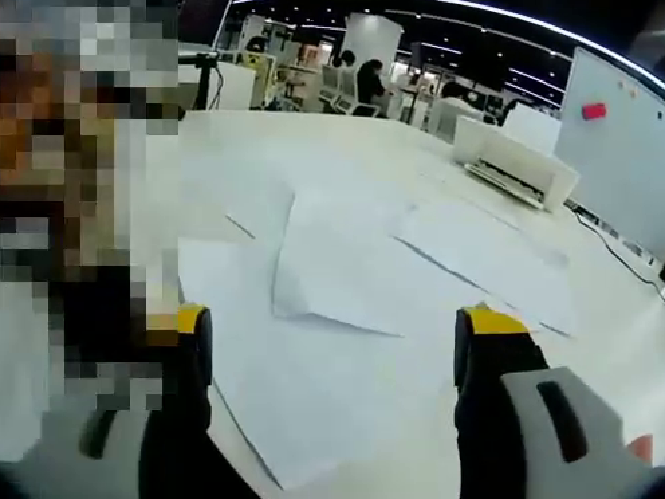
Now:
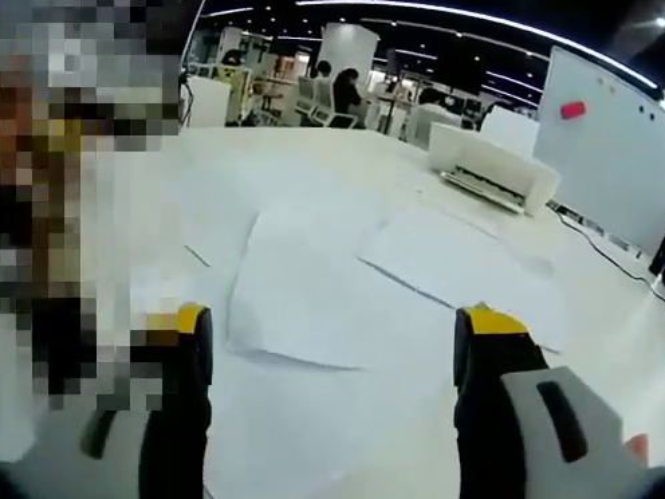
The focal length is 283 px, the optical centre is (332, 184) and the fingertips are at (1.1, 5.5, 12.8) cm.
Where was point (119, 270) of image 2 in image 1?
[165, 237]
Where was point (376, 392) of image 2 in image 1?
[413, 358]
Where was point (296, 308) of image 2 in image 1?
[338, 278]
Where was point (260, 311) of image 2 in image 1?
[304, 280]
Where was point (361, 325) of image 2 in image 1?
[398, 297]
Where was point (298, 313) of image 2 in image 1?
[339, 283]
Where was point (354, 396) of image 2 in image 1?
[392, 365]
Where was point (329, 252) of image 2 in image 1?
[364, 231]
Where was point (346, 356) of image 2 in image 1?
[386, 323]
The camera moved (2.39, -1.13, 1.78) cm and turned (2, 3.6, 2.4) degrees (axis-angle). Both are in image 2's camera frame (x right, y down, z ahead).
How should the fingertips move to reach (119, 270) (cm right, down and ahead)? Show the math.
Same point in image 1: (165, 237)
Lens distortion: too large to triangulate
Depth: about 19.6 cm
Right of the camera: about -19.4 cm
Down from the camera: about 7.8 cm
From the fingertips = (right, down, depth) - fingertips = (-19.4, 7.8, 19.6) - (1.1, 5.5, 12.8) = (-20.5, 2.3, 6.8) cm
Between the fingers? no
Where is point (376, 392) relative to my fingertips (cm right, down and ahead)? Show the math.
Same point in image 1: (413, 358)
Lens distortion: too large to triangulate
Depth: about 15.9 cm
Right of the camera: about 3.1 cm
Down from the camera: about 14.8 cm
From the fingertips = (right, down, depth) - fingertips = (3.1, 14.8, 15.9) - (1.1, 5.5, 12.8) = (2.0, 9.3, 3.1) cm
Between the fingers? no
